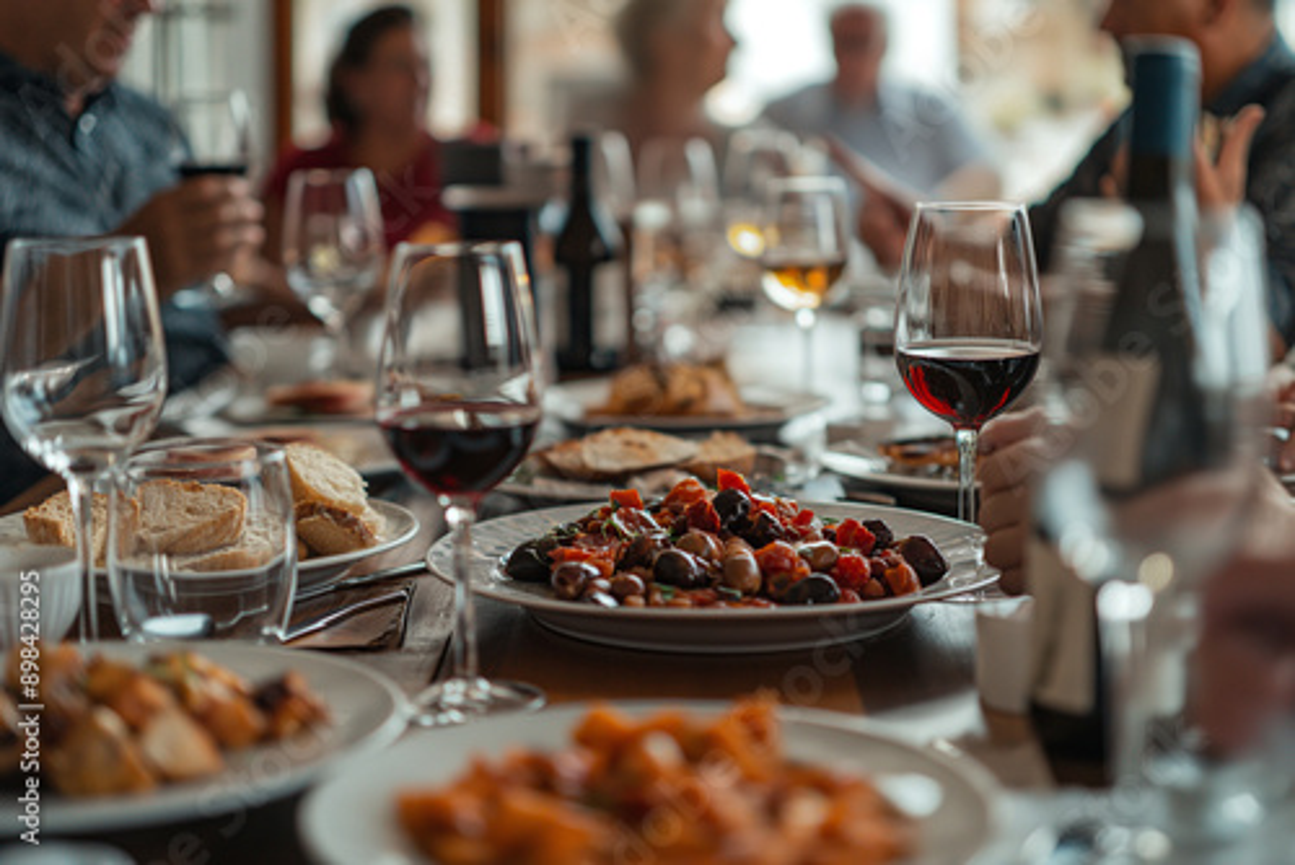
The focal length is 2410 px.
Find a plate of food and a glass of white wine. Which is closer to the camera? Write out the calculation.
Plate of food: pixel (718, 571), depth ≈ 120.9 cm
Glass of white wine: pixel (804, 249), depth ≈ 207.5 cm
Comparison: 120.9 < 207.5
Closer to the camera: plate of food
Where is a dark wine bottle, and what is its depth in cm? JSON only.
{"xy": [1120, 423], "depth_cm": 93.9}
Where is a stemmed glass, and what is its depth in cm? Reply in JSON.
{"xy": [459, 420], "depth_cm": 111.8}
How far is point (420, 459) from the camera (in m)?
1.119
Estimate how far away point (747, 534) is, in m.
1.257
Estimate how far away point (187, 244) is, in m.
2.247
